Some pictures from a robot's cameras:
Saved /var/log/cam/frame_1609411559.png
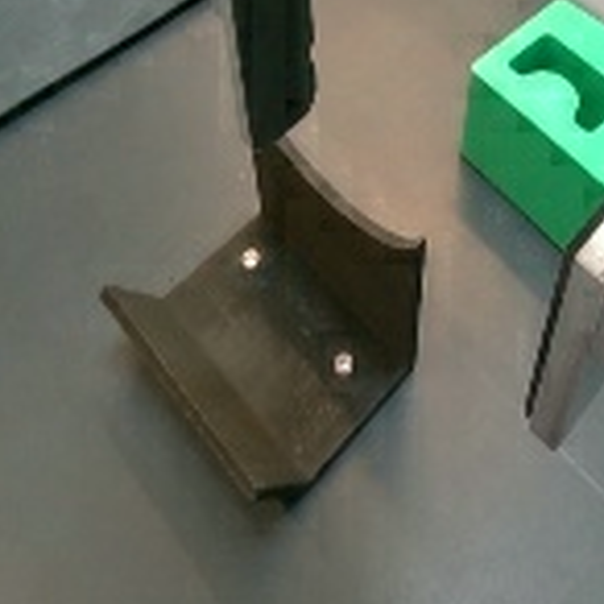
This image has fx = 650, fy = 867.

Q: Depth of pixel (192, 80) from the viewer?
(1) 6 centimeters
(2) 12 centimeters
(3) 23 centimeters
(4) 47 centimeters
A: (4) 47 centimeters
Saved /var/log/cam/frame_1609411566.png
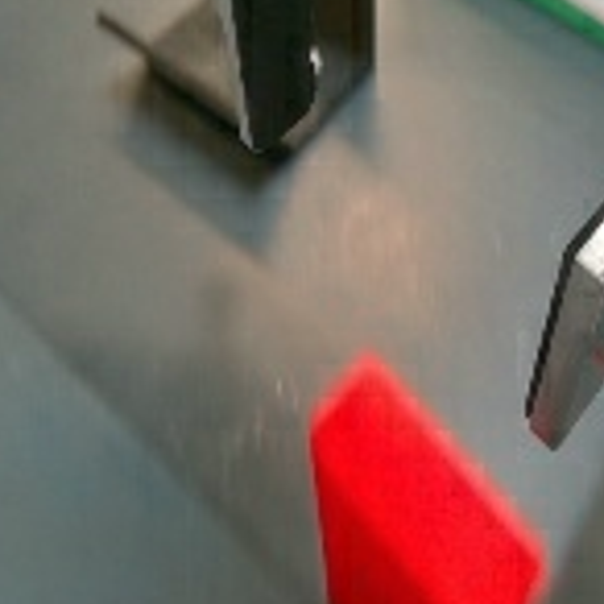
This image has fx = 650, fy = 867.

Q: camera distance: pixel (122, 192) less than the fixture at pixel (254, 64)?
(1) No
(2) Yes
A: (1) No
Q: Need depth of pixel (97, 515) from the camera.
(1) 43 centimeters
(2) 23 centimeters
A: (2) 23 centimeters
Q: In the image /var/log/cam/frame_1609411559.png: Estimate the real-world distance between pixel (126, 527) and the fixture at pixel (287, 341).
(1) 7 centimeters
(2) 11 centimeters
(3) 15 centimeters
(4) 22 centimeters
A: (2) 11 centimeters
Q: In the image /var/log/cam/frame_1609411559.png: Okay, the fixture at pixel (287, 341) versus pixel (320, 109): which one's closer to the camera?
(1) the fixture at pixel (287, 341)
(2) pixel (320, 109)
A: (1) the fixture at pixel (287, 341)
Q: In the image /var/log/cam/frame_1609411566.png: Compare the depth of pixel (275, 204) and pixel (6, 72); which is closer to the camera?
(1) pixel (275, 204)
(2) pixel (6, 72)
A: (1) pixel (275, 204)
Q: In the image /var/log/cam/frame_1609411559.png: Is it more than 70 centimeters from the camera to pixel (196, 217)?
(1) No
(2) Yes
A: (1) No
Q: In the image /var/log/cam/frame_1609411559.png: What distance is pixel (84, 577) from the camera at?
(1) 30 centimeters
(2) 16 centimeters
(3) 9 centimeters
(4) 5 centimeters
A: (1) 30 centimeters
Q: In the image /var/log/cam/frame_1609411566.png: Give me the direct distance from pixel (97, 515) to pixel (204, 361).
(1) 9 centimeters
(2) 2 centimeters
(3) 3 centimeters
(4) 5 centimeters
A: (1) 9 centimeters
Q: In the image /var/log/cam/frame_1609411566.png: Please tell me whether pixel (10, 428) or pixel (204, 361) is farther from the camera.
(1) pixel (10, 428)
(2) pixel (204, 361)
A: (2) pixel (204, 361)
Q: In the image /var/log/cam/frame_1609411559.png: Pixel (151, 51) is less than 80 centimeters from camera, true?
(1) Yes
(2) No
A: (1) Yes
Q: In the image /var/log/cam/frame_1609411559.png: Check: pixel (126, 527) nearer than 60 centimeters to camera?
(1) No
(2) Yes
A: (2) Yes
